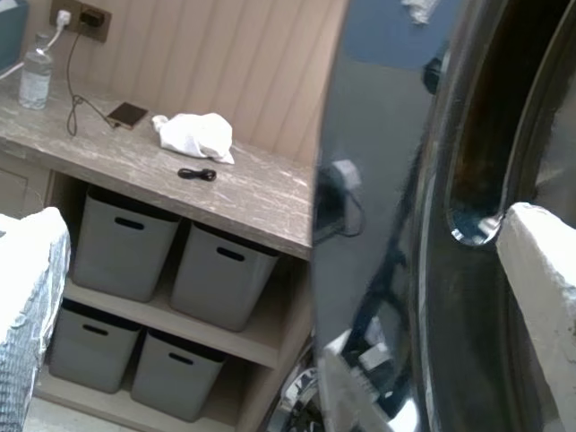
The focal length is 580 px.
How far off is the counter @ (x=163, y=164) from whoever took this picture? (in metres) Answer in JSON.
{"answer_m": 1.48}
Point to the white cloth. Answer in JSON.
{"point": [197, 135]}
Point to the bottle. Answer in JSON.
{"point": [34, 74]}
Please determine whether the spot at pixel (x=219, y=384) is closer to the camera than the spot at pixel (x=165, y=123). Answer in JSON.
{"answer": false}
